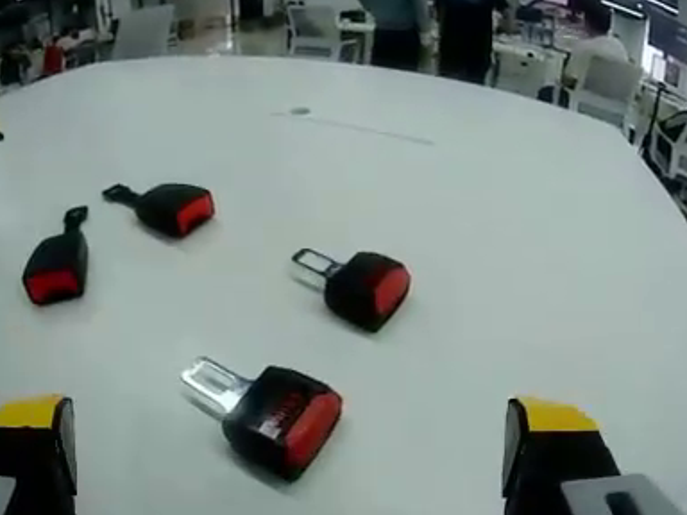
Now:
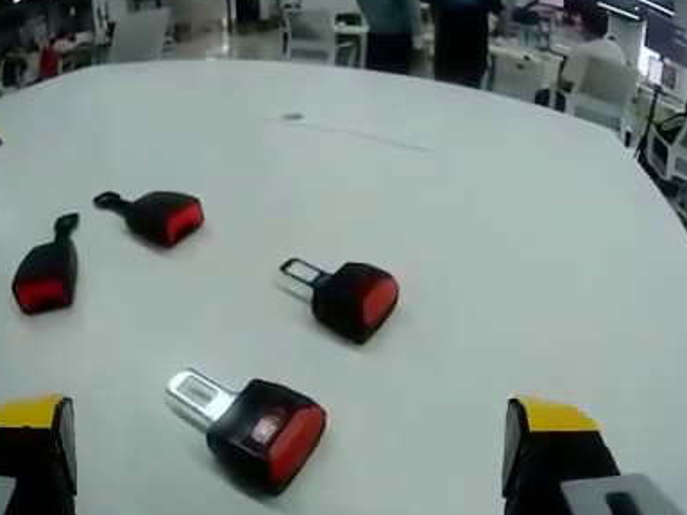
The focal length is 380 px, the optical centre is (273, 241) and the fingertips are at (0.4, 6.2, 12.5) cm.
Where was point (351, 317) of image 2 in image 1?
[363, 306]
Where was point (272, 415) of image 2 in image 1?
[288, 402]
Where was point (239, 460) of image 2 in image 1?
[255, 447]
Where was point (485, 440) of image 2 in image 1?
[494, 430]
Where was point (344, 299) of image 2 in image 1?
[356, 289]
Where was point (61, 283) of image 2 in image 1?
[72, 274]
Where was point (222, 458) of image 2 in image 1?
[238, 446]
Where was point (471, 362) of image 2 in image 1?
[480, 352]
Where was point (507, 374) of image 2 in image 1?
[511, 368]
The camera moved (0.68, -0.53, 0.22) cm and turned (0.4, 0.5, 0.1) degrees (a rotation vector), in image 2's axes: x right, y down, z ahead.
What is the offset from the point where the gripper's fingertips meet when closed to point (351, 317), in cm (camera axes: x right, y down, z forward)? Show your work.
Match in image 1: (363, 306)
Lens distortion: small
Without the rotation = (363, 306) rotated by (-0.4, -0.5, -0.1) degrees = (360, 308)
Shift in x = 360 − 351 = 9 px, too small to triangulate
Depth ≈ 24.1 cm
Right of the camera ≈ 5.1 cm
Down from the camera ≈ 4.9 cm
From the fingertips = (right, down, depth) − fingertips = (5.1, 4.9, 24.1) − (0.4, 6.2, 12.5) = (4.7, -1.3, 11.6) cm
If I closed now, would that point be between the fingertips? no
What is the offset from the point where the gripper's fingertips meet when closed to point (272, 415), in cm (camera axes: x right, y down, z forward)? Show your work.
Match in image 1: (288, 402)
Lens distortion: too large to triangulate
Depth ≈ 17.8 cm
Right of the camera ≈ -0.1 cm
Down from the camera ≈ 8.8 cm
From the fingertips = (right, down, depth) − fingertips = (-0.1, 8.8, 17.8) − (0.4, 6.2, 12.5) = (-0.5, 2.6, 5.3) cm
If I closed now, would that point be between the fingertips? no
